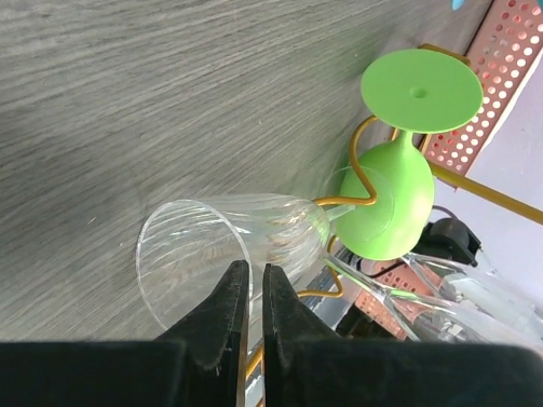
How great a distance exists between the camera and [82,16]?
99 millimetres

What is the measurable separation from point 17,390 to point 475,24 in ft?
2.141

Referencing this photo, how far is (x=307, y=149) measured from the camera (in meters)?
0.270

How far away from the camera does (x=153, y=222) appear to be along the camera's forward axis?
16.7 centimetres

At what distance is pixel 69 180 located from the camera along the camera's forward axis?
0.391 ft

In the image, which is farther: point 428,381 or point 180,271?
point 180,271

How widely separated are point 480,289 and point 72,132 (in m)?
0.633

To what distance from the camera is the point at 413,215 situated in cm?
34.4

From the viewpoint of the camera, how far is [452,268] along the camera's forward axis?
622 millimetres

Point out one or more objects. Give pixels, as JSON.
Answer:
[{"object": "clear wine glass", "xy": [236, 236]}, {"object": "green glass", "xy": [388, 199]}]

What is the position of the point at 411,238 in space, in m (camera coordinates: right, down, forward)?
(0.120, 0.030, 0.364)

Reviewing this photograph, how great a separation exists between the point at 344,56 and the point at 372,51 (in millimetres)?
46

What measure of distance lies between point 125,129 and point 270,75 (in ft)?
0.260

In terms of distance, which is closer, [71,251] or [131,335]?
[71,251]

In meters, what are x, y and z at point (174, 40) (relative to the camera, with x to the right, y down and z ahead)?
(-0.029, -0.049, 0.128)

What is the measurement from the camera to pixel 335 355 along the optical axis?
33 millimetres

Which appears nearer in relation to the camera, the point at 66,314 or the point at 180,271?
the point at 66,314

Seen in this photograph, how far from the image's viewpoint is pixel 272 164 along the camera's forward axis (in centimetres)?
23.7
